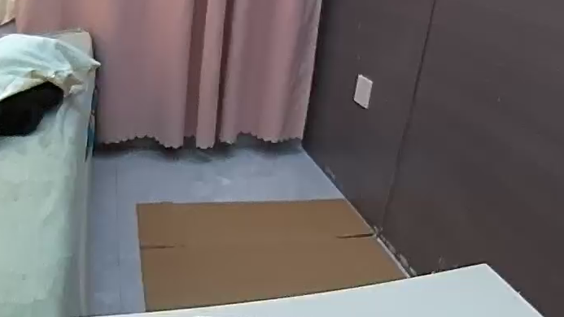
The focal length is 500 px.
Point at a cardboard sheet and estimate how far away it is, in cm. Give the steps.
Position in the image: (203, 252)
Endpoints: (140, 257), (375, 239)
Span in the image = √((375 - 140)² + (257 - 239)²) = 236 px
Actual span ≈ 66.1 cm
Depth = focal length · actual span / span in the image = 500 · 66.1 / 236 = 140.0 cm
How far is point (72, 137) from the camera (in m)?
0.77
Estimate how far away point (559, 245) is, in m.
0.80
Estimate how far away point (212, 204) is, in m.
1.52
